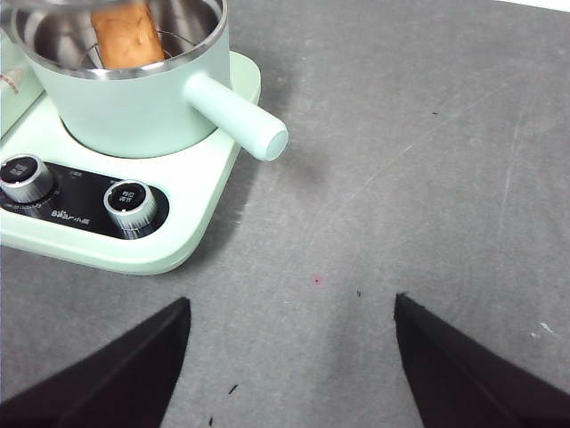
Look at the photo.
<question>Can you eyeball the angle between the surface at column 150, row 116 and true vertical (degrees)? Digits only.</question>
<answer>1</answer>
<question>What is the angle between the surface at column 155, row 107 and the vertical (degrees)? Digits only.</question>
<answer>1</answer>
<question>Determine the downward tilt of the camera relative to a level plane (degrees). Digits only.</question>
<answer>56</answer>
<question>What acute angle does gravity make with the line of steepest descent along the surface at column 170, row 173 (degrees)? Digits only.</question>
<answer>90</answer>
